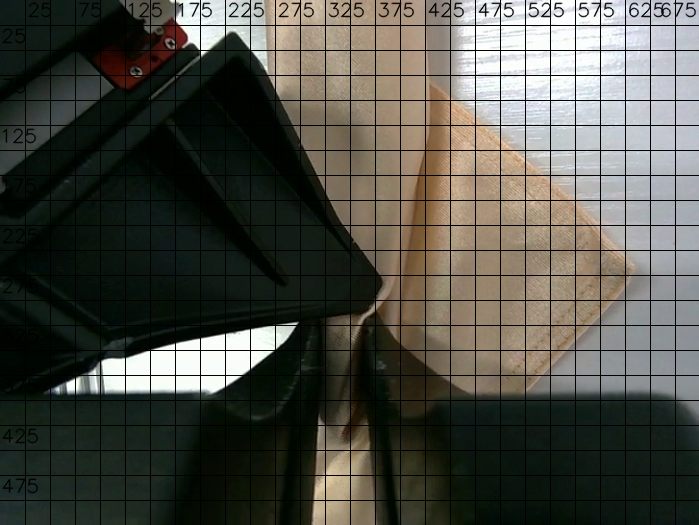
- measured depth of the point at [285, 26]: 130 mm
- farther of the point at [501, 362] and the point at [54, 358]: the point at [501, 362]
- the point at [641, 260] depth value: 110 mm
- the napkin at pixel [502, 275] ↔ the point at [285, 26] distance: 101 mm
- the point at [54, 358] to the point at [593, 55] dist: 136 mm
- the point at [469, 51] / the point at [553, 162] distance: 41 mm
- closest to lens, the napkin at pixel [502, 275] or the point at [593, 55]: the point at [593, 55]
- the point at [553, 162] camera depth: 117 mm
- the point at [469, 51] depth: 124 mm
